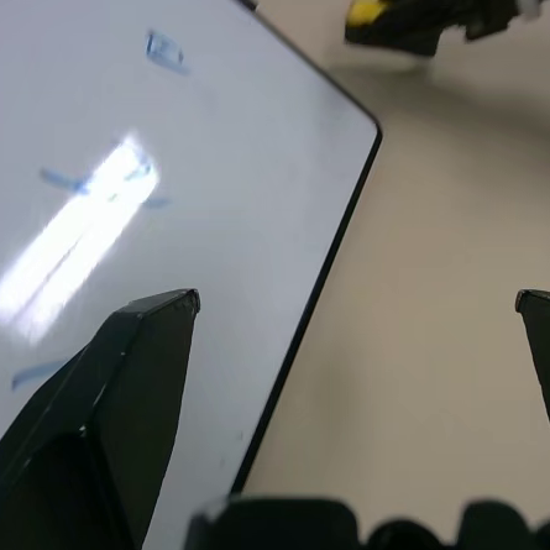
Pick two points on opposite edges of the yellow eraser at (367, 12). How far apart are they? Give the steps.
True size ≈ 2.3 cm
Endpoints: (347, 12), (381, 12)
Apparent size = 381 − 347 = 34 px
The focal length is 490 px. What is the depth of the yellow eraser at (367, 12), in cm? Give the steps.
Depth = focal length × true size / apparent size = 490 × 2.3 / 34 = 33.1 cm
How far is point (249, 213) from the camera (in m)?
0.229
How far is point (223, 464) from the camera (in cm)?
17.6
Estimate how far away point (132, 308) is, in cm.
8.1
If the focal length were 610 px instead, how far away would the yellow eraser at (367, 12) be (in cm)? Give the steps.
Depth = focal length × true size / apparent size = 610 × 2.3 / 34 = 41.3 cm
